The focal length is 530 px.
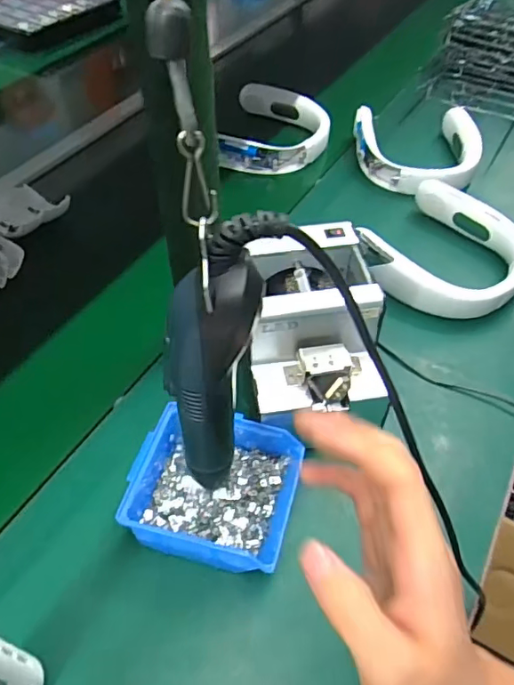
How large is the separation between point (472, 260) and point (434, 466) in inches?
12.91

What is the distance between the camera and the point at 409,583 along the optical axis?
25.6 cm

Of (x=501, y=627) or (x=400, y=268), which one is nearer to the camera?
(x=400, y=268)

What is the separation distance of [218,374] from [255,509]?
253 mm

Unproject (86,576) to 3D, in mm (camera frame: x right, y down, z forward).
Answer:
(-149, 205, 467)

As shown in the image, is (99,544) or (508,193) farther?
(508,193)

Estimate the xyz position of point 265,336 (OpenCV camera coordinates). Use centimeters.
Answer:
(0.8, -0.6, 51.5)

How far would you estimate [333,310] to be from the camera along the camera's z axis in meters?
0.496

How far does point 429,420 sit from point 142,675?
14.50 inches

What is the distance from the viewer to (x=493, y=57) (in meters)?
1.120

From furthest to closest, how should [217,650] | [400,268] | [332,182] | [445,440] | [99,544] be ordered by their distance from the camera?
1. [332,182]
2. [400,268]
3. [445,440]
4. [99,544]
5. [217,650]

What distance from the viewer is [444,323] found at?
2.208 feet

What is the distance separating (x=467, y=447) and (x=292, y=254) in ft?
0.874

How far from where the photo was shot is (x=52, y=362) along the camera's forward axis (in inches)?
23.74

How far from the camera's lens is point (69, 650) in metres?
0.430

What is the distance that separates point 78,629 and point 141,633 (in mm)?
52

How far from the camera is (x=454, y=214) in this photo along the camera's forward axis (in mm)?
771

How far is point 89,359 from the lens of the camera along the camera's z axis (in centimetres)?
60.6

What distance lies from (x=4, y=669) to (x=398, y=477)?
11.32 inches

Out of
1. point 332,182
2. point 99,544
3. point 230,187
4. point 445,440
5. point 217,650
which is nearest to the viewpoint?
point 217,650

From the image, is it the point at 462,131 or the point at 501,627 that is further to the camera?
the point at 501,627

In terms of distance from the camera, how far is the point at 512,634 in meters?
1.028

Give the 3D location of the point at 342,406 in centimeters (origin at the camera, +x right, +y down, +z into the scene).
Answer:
(8.0, 5.9, 49.5)
